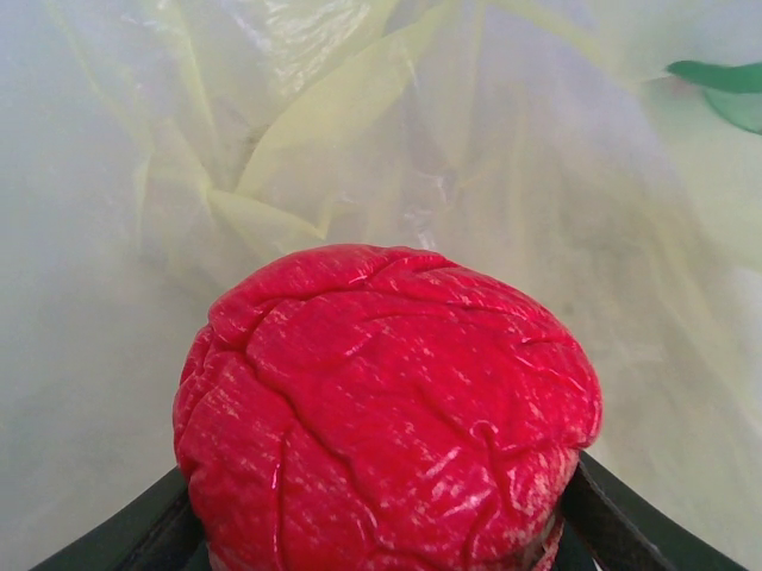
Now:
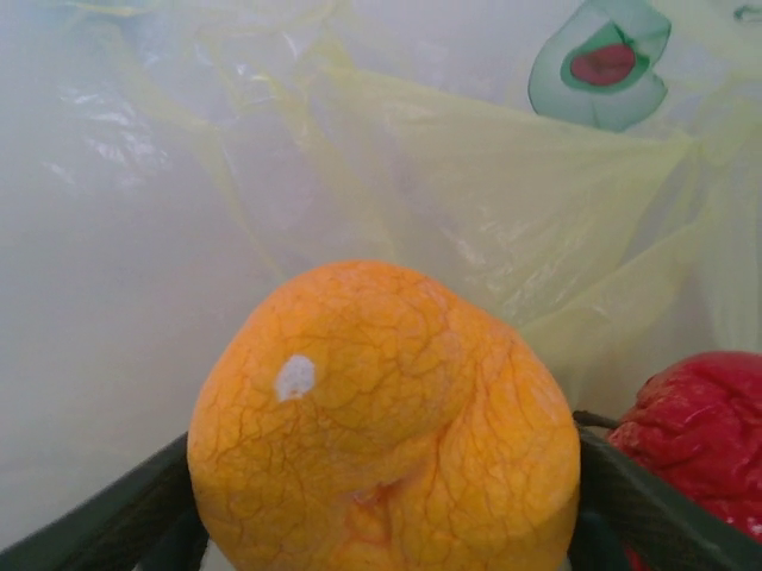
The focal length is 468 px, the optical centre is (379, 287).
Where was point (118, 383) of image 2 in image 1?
out of view
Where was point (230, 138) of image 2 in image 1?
out of view
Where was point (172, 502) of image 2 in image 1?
on the gripper
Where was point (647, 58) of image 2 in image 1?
out of view
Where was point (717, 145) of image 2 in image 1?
out of view
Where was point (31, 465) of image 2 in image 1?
out of view
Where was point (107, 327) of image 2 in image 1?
out of view
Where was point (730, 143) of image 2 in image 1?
out of view
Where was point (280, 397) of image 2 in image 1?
out of view
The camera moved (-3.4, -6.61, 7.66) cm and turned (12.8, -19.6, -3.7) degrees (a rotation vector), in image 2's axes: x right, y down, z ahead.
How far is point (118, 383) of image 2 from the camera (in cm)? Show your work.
Same point in image 1: out of view, so can't triangulate
Depth: about 16.0 cm
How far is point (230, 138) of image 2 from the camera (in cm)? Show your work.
Same point in image 1: out of view, so can't triangulate
Depth: about 23.7 cm
